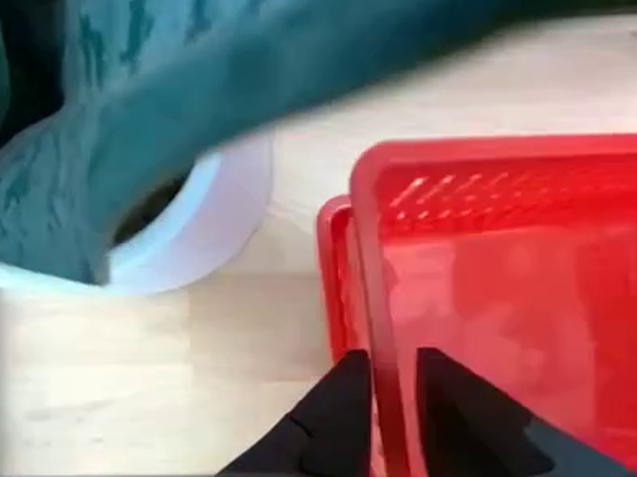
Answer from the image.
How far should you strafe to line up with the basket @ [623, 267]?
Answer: Right 3.6 inches
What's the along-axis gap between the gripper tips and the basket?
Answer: About 3.3 inches
